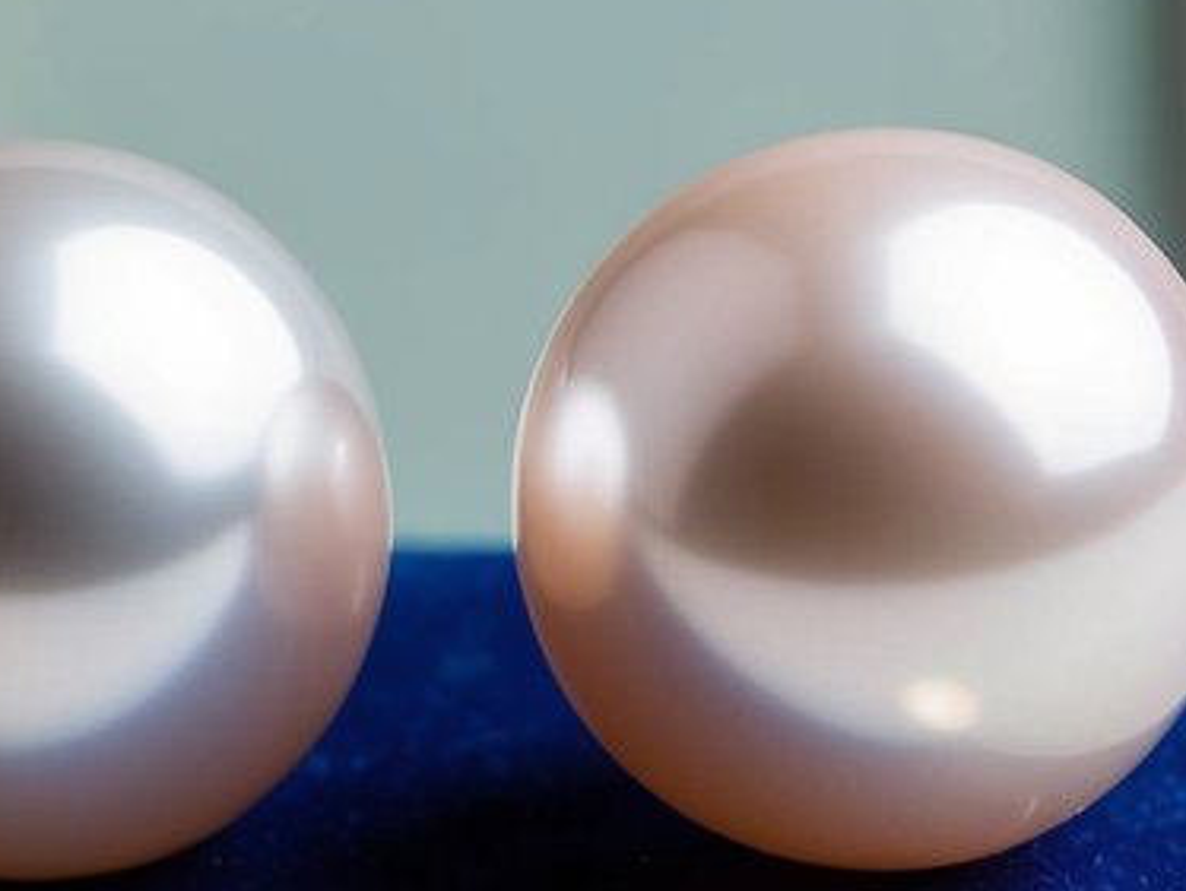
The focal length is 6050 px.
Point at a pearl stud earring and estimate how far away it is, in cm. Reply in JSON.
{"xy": [879, 502], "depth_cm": 8.5}
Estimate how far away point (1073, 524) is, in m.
0.09
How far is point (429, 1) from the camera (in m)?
0.14
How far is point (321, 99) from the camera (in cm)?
14.1
